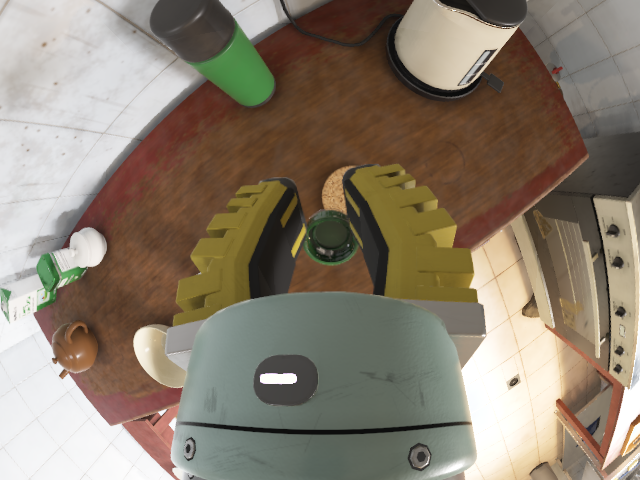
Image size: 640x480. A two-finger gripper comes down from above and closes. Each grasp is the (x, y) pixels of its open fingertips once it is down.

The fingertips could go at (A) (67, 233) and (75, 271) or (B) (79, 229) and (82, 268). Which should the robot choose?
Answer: B

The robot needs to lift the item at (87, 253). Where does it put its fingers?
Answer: [[78, 229], [87, 269]]

